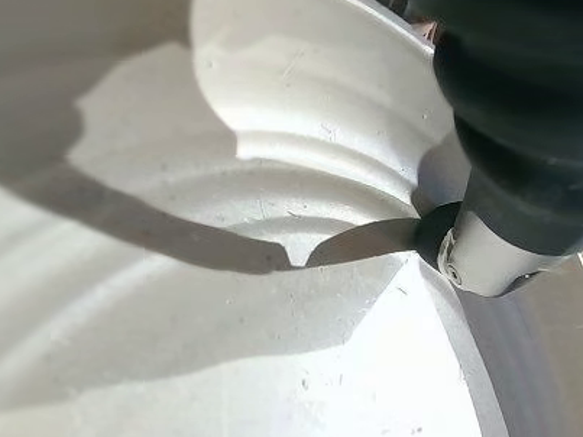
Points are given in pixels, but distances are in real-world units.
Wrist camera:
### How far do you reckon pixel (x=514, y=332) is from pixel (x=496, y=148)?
9.0 centimeters

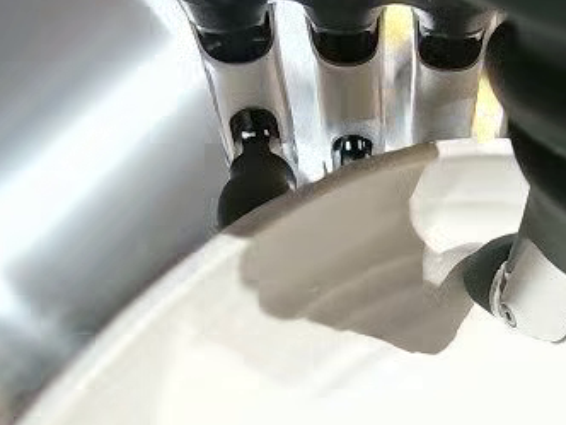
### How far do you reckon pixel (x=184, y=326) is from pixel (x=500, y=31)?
7.1 centimeters

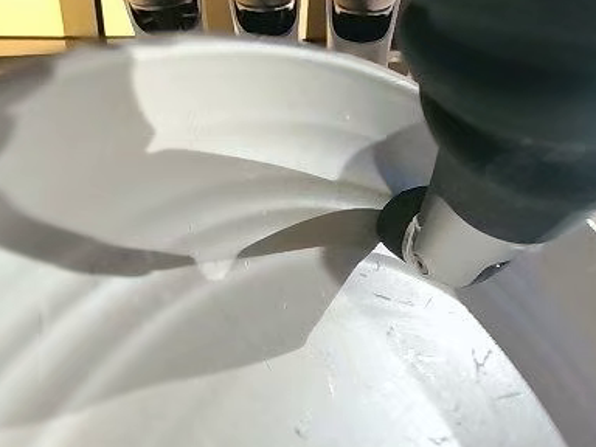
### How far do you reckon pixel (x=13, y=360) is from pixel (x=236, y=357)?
4.1 centimeters

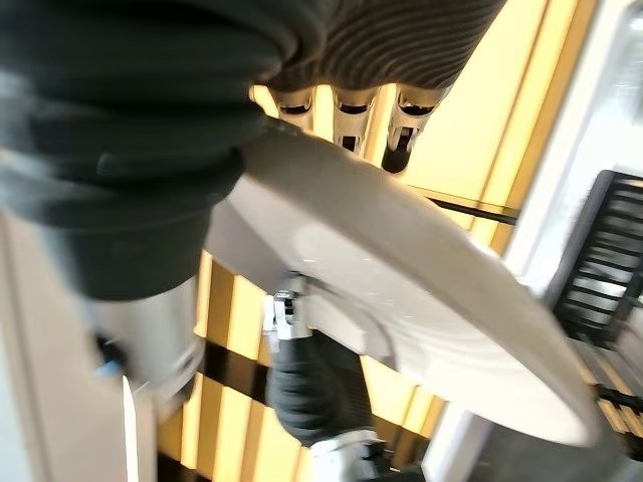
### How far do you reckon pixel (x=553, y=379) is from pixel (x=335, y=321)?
9.8 centimeters

